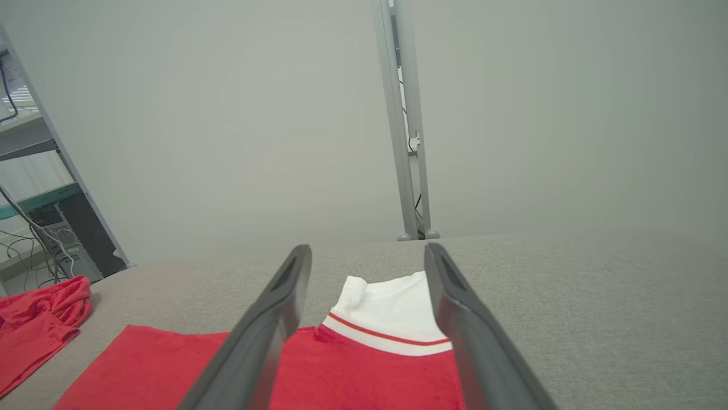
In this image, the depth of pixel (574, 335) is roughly 23.6 cm.
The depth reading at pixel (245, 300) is 36.0 cm.
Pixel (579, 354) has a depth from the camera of 21.8 cm.
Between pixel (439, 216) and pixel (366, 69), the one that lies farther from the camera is pixel (439, 216).
